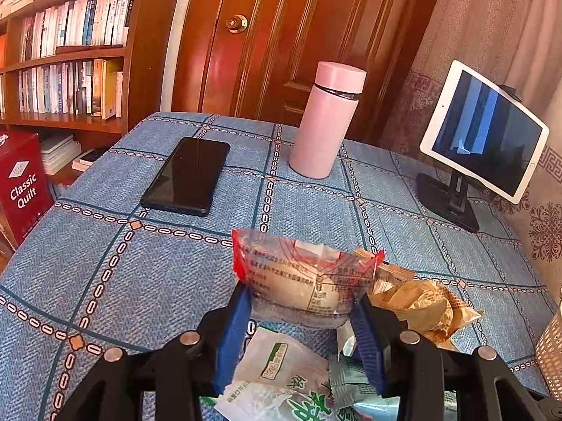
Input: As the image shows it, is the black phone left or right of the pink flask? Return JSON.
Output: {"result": "left"}
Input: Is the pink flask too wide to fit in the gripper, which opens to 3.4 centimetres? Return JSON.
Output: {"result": true}
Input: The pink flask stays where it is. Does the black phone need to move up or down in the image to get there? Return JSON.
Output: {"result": "up"}
